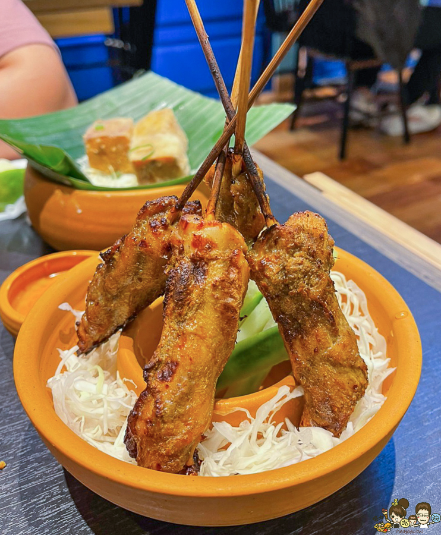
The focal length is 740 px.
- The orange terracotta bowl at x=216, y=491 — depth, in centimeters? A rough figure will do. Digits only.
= 30
